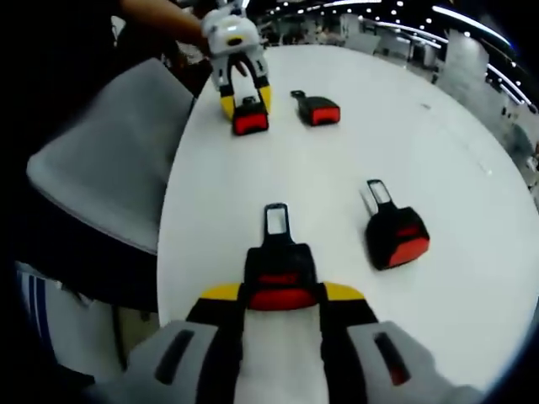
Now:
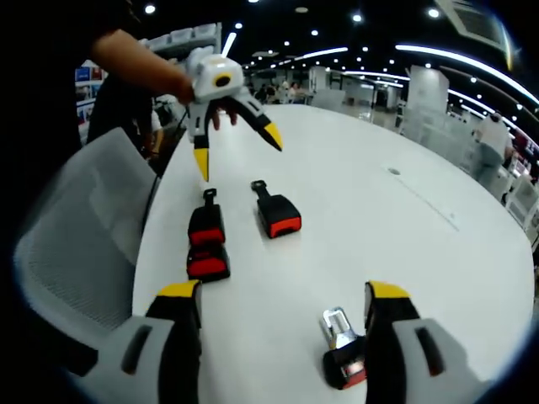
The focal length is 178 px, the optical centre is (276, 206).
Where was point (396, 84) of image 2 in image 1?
[433, 44]
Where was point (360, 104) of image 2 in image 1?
[396, 56]
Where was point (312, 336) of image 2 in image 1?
[354, 206]
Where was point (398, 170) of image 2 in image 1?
[430, 106]
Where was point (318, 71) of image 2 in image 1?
[350, 19]
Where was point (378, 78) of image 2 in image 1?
[415, 34]
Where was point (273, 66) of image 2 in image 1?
[300, 11]
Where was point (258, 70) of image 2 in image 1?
[285, 15]
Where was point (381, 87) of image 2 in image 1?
[418, 43]
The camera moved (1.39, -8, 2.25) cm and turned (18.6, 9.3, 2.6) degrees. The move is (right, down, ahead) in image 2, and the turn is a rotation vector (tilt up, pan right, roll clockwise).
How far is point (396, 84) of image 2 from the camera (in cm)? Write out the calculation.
Match in image 1: (433, 44)
Lens distortion: too large to triangulate
Estimated depth ≈ 361.8 cm
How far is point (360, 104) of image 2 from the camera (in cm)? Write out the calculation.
Match in image 1: (396, 56)
Lens distortion: too large to triangulate
Estimated depth ≈ 483.7 cm
